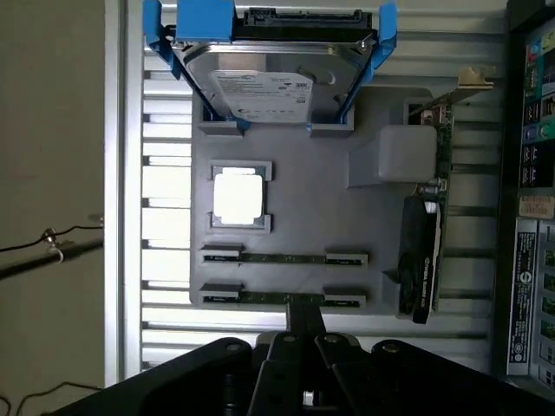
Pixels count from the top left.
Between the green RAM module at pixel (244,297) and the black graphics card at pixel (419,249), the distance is 0.154 m.
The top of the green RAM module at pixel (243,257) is 0.029 m above the table.
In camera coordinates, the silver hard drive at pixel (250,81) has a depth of 0.204 m.
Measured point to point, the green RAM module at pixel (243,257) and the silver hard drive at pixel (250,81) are 0.159 m apart.
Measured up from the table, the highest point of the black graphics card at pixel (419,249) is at 0.077 m.
